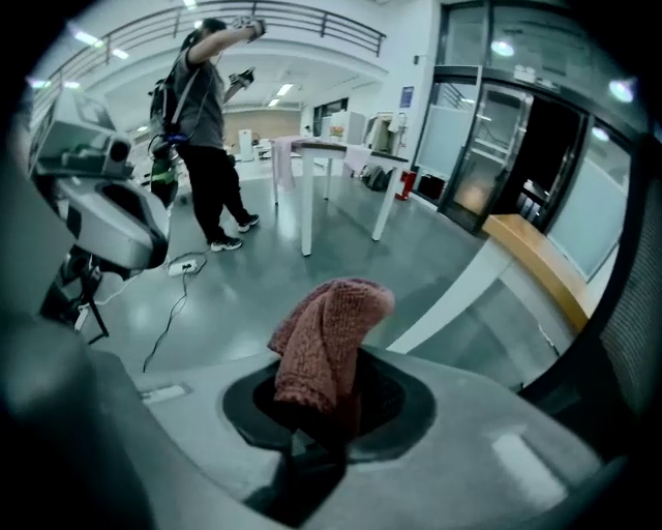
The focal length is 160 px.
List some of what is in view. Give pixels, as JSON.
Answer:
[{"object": "cloth", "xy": [327, 341]}, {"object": "standing person", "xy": [202, 113]}]

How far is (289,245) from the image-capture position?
1.232 metres

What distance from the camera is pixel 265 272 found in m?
1.002

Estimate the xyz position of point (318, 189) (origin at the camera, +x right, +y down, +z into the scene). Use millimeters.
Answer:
(-227, -1252, 2338)

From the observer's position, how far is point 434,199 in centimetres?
245.4

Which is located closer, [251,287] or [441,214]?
[251,287]

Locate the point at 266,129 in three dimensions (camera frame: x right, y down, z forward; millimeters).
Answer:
(-2230, -4691, 4050)

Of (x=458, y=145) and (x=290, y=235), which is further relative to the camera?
(x=458, y=145)

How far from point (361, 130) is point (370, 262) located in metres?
3.448

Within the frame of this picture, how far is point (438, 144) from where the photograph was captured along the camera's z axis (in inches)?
76.51

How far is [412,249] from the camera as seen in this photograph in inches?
54.99

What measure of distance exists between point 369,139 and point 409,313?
3.162 m

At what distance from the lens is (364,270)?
44.11 inches

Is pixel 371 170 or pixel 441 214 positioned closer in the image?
pixel 441 214

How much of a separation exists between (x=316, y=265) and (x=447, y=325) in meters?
0.972

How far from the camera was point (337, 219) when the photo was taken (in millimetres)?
1642

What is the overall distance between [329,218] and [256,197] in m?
1.157

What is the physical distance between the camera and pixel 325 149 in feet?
2.238
